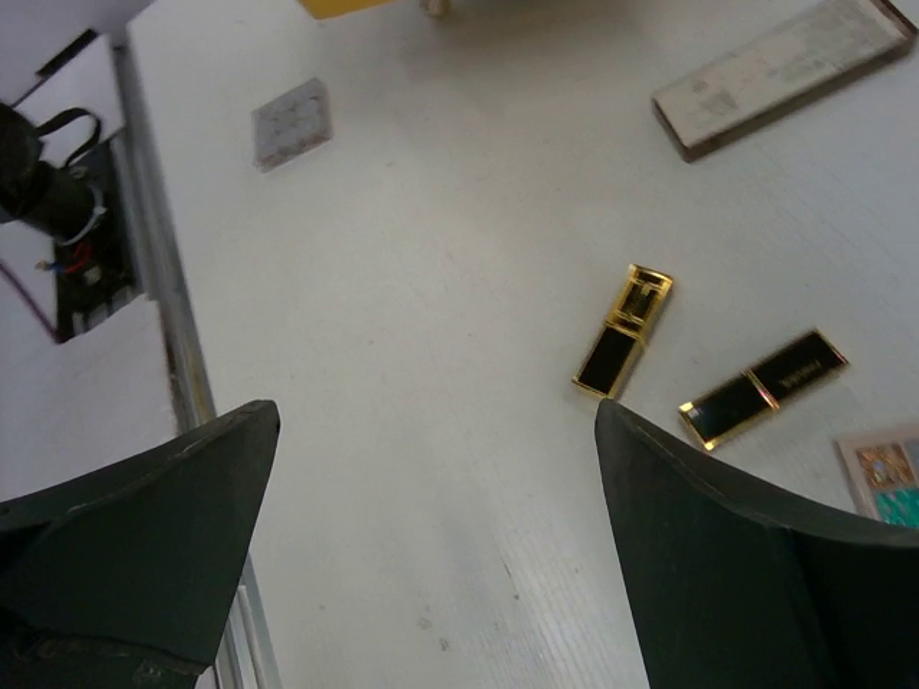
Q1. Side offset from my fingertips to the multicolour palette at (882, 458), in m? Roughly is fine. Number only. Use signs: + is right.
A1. 0.20

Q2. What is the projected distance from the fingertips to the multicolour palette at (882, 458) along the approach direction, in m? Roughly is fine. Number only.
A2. 0.04

